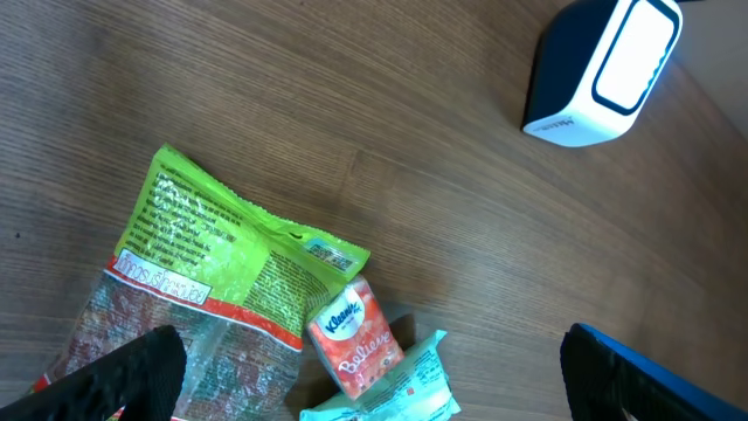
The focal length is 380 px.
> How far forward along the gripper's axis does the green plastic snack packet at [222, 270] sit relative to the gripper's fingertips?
10.2 cm
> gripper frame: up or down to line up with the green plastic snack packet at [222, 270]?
down
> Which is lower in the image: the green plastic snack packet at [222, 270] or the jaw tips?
the jaw tips
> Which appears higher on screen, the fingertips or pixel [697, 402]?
the fingertips
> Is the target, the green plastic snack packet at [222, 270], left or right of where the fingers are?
left
